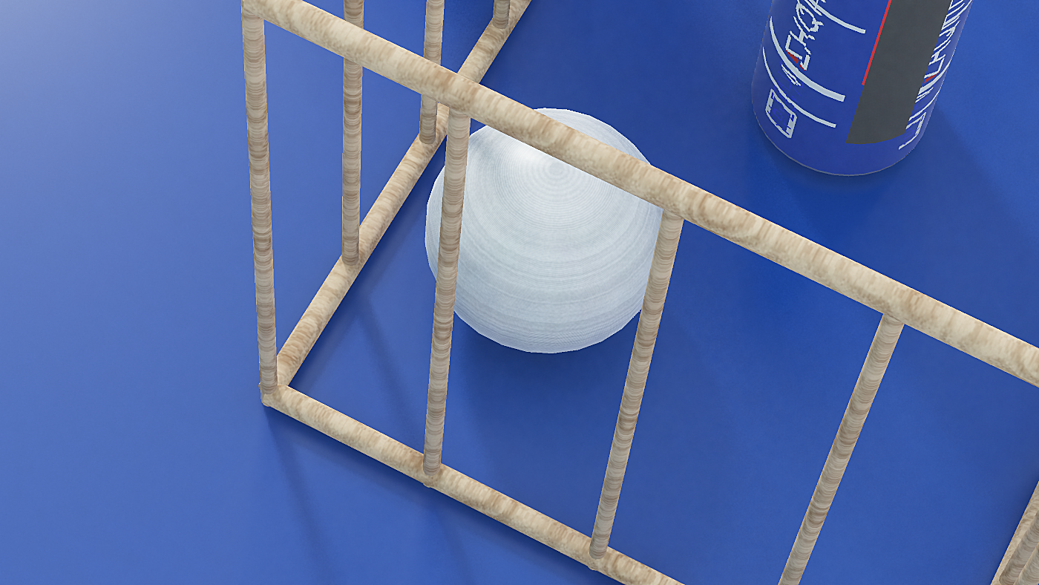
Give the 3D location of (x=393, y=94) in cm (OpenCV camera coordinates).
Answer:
(-3.7, -5.8, 79.3)

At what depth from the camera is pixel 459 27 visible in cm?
80.6

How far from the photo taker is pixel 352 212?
730 mm

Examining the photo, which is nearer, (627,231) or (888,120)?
(627,231)

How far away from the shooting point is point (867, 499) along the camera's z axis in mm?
741

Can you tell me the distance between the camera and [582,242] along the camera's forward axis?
0.704 metres

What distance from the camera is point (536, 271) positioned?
2.313 feet

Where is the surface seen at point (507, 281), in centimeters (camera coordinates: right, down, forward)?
(-0.3, -0.3, 70.8)

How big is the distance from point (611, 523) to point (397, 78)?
0.179 m

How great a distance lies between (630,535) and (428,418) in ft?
0.234

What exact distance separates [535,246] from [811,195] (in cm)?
11.7

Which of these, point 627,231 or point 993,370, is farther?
point 993,370

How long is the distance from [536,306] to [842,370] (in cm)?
10.1

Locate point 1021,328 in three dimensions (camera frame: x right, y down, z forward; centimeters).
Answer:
(14.3, 1.0, 76.9)

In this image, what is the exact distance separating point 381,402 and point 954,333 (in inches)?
9.49

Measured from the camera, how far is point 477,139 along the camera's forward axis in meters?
0.723

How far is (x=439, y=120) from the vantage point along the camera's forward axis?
78.0 centimetres

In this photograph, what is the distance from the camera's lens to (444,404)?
2.269ft

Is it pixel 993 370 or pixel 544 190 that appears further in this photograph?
pixel 993 370

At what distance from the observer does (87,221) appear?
0.767 metres

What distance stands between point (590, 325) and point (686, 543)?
2.61 inches
